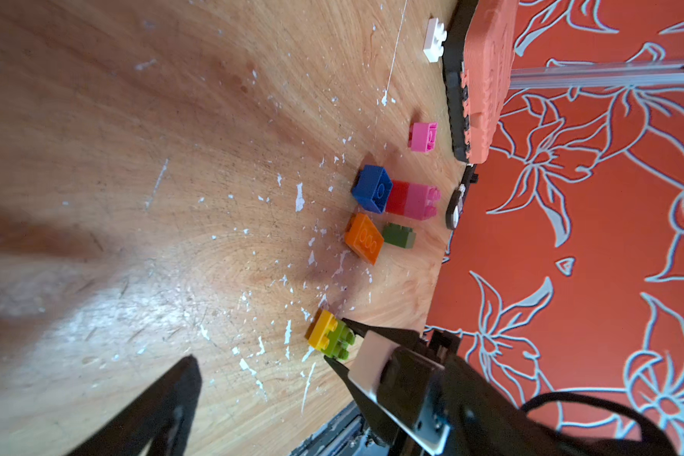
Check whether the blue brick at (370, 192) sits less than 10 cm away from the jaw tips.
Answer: no
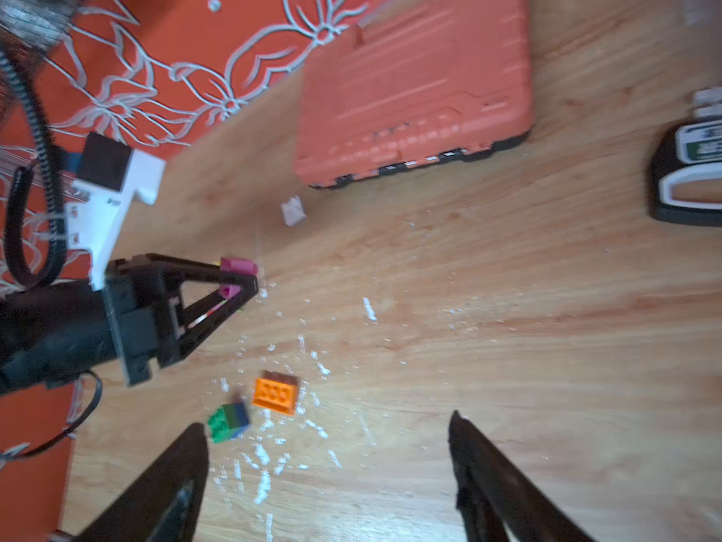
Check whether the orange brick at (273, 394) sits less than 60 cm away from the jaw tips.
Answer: yes
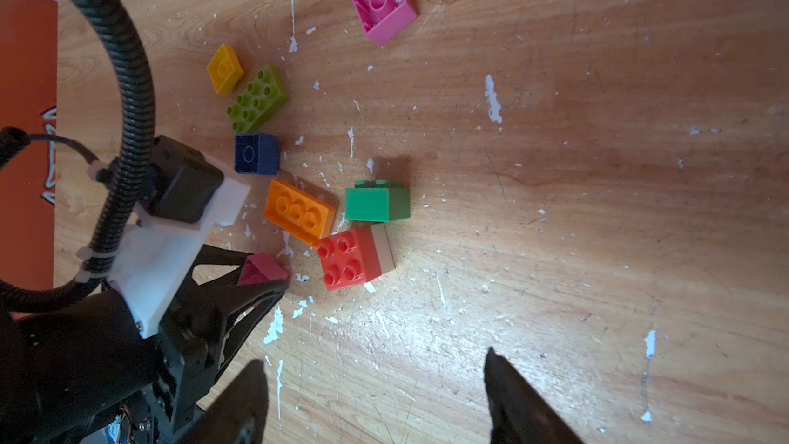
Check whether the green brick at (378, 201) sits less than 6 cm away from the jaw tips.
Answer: no
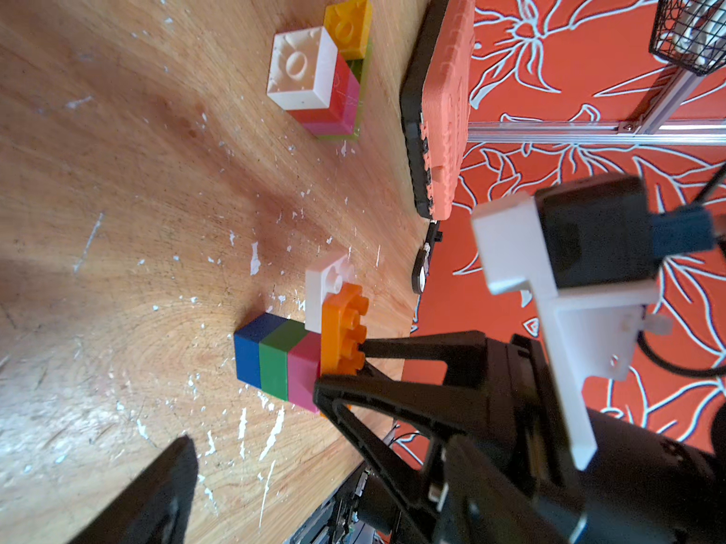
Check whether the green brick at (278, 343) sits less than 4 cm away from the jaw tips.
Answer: no
